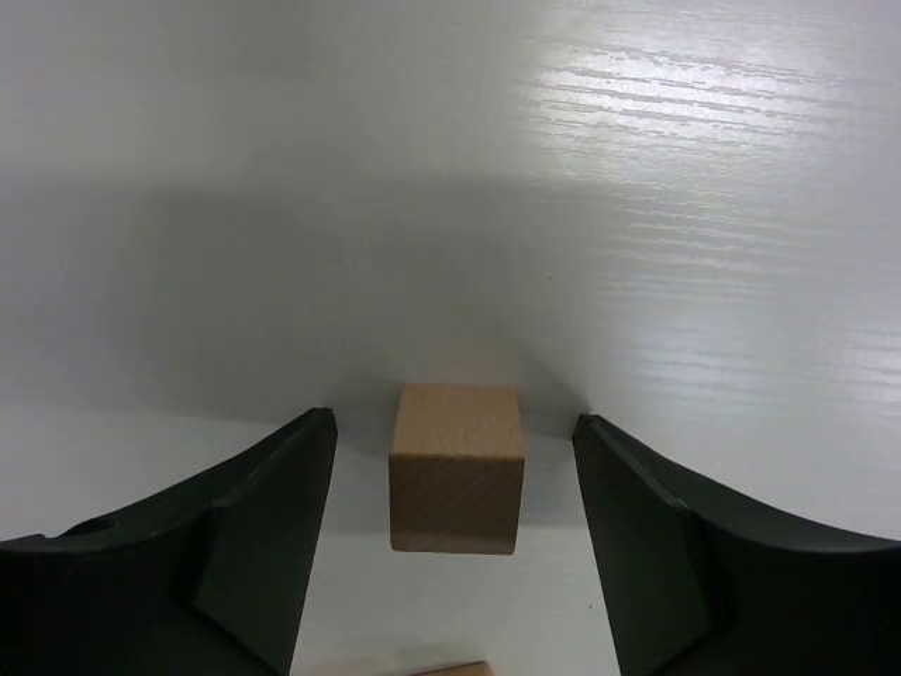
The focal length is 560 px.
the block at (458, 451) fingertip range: 2.9 centimeters.
